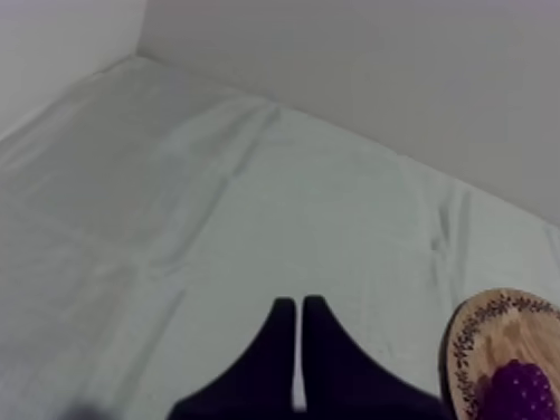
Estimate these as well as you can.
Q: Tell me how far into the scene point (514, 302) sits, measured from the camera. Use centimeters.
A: I'd estimate 43 cm.
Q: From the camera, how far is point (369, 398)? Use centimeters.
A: Around 7 cm.
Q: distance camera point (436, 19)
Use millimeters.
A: About 538 mm.
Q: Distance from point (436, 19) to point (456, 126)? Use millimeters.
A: 165 mm or so.
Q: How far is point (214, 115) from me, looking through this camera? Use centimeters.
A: Looks like 58 cm.
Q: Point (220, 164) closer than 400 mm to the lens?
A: No
